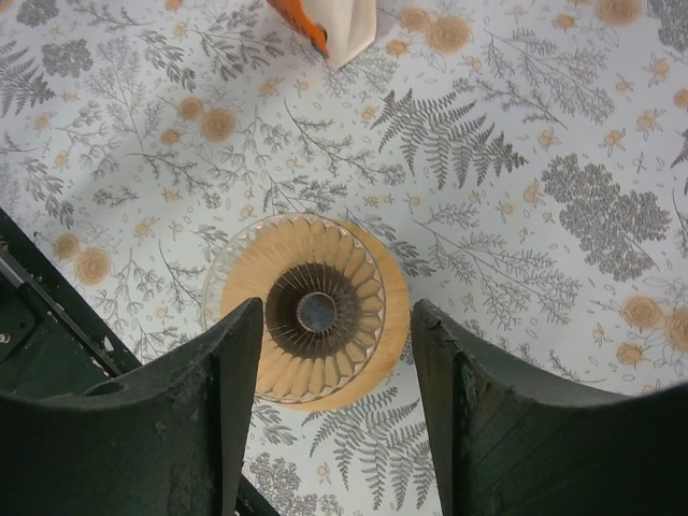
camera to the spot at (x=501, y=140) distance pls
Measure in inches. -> Looks like 16.4 inches.
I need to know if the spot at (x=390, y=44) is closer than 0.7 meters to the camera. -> yes
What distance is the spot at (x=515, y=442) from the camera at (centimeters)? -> About 6.3 centimeters.
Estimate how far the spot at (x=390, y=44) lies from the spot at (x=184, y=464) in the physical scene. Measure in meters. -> About 0.470 meters.
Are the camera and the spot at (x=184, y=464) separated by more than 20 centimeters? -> no
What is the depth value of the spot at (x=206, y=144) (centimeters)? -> I'd say 45.6 centimeters.
